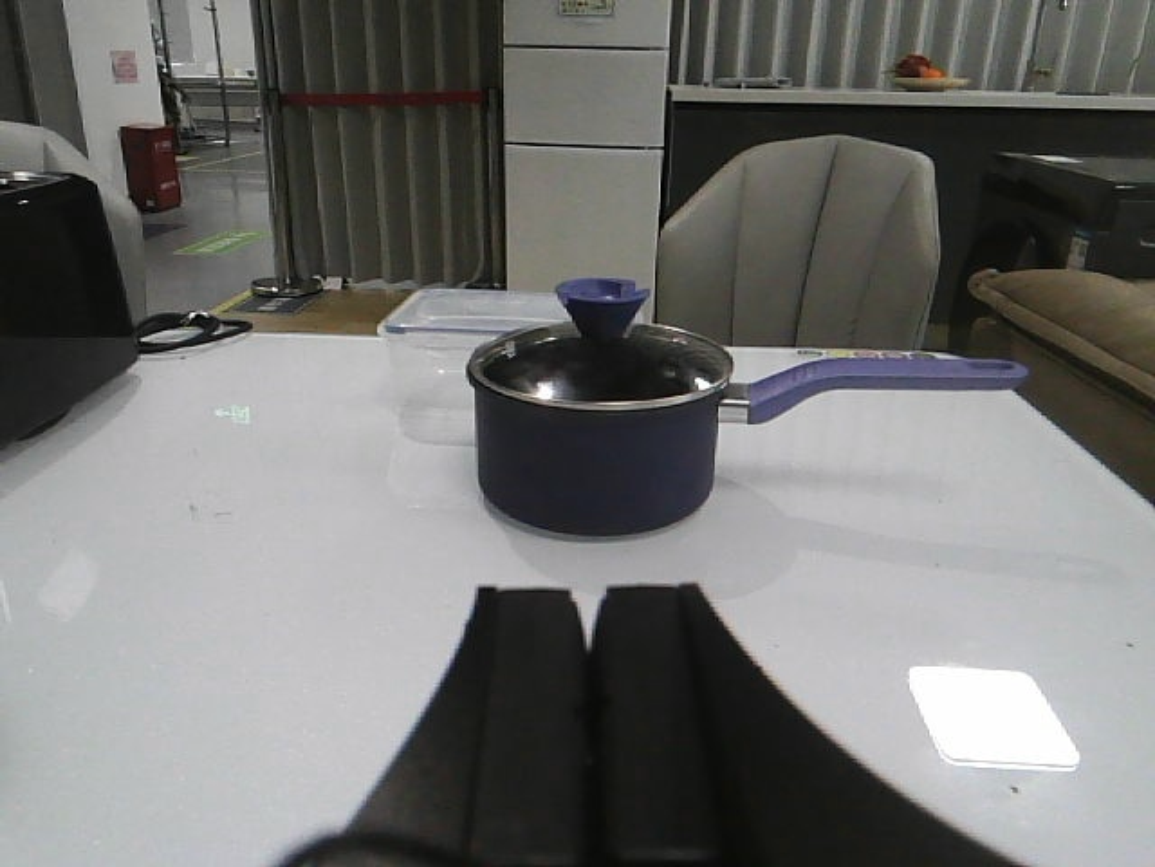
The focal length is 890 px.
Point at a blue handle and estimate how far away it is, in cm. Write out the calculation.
Location: (780, 392)
Endpoints: (750, 396), (1009, 361)
Apparent size = sqrt((1009 - 750)^2 + (396 - 361)^2) = 261 px
True size ≈ 15.8 cm
Distance from the camera = focal length * true size / apparent size = 890 * 15.8 / 261 = 53.9 cm
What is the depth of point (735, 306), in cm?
164.4
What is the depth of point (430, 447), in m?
0.674
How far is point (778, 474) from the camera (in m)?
0.644
